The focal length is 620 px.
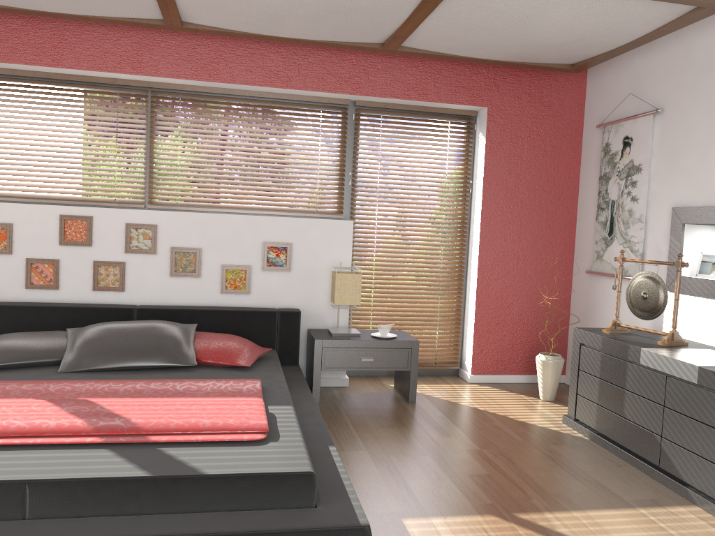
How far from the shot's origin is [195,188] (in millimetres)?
4466

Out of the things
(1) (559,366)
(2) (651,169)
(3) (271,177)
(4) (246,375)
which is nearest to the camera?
(4) (246,375)

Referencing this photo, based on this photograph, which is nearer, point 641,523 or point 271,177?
point 641,523

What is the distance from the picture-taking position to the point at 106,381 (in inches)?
118

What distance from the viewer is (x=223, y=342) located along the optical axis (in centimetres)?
366

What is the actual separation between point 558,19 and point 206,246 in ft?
8.49

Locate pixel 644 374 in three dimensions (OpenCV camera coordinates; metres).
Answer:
(1.46, 0.54, 3.14)

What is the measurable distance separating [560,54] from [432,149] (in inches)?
45.3

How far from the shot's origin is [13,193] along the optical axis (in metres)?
4.24

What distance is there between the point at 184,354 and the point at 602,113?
3.40m

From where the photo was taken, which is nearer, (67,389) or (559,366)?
(67,389)

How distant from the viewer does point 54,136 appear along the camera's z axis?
13.9 feet

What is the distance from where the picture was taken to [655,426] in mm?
3054

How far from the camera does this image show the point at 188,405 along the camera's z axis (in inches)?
104

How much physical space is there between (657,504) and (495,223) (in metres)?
2.45

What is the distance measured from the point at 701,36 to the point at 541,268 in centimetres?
191

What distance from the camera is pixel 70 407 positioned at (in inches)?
100.0

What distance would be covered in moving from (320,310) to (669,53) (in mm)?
2812

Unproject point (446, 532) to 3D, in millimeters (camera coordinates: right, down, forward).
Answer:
(342, 1019, 2382)

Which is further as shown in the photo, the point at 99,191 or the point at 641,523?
the point at 99,191

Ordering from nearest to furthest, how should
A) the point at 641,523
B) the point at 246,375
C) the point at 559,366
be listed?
the point at 641,523 → the point at 246,375 → the point at 559,366

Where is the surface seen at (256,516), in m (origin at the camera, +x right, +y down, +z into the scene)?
(-0.33, 0.82, 2.05)

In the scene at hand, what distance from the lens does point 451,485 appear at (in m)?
2.83
